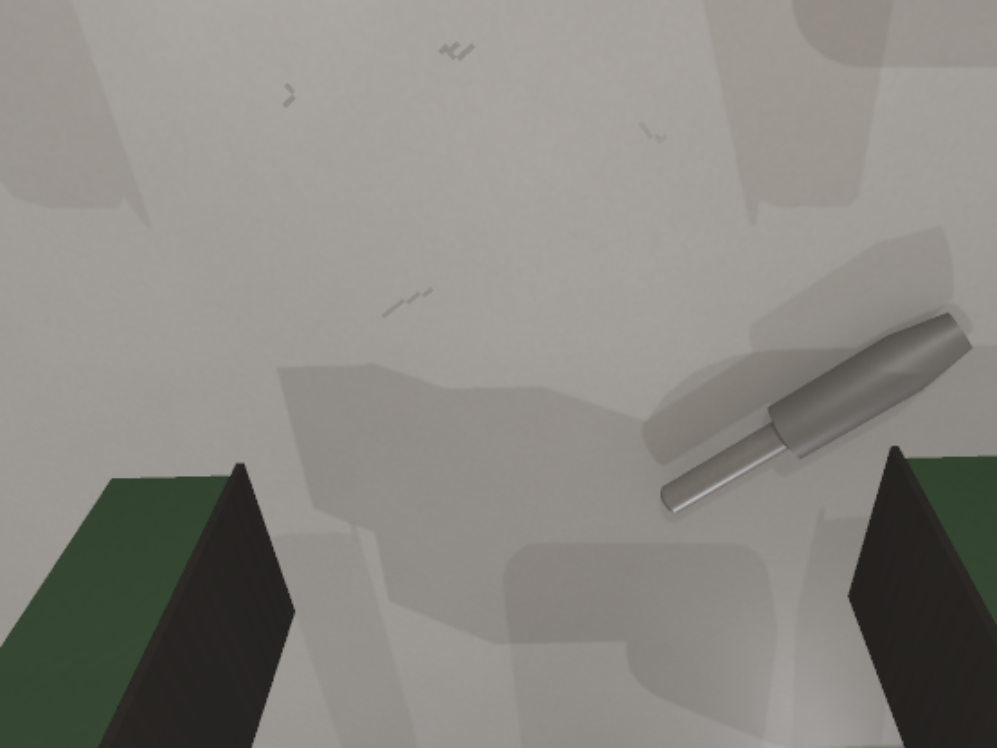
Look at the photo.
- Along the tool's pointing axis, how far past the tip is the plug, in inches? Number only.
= 0.6
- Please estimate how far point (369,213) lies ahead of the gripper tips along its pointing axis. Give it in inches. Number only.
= 0.9
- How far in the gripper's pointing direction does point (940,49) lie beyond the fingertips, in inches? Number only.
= 0.9
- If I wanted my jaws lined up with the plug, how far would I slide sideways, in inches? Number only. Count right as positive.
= +1.2
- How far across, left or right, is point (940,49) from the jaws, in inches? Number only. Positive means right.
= +1.4
